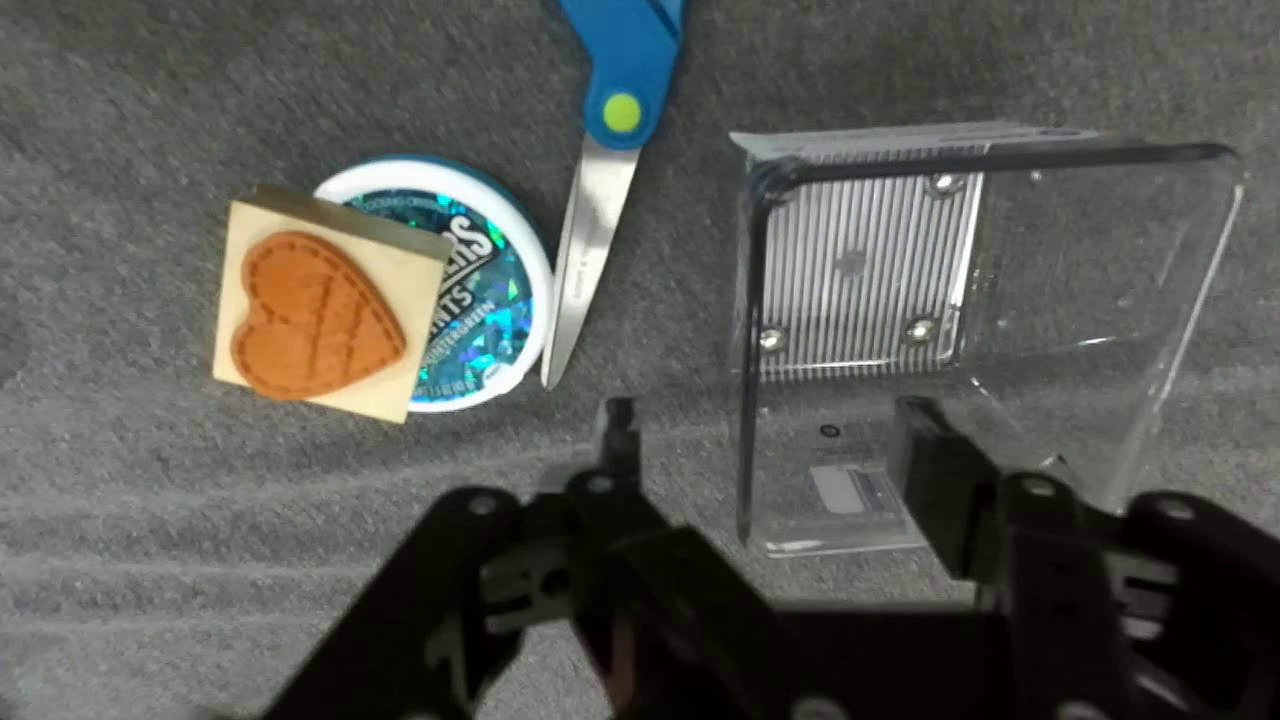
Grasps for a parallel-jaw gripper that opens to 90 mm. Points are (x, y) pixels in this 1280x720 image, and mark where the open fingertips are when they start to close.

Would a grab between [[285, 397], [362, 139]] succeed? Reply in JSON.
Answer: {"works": true}

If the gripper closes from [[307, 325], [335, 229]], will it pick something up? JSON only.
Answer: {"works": false, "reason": "too_narrow"}

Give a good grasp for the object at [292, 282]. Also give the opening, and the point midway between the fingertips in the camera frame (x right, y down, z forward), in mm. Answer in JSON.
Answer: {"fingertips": [[411, 426], [461, 157]], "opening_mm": 90, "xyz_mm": [-61, -18, 218]}

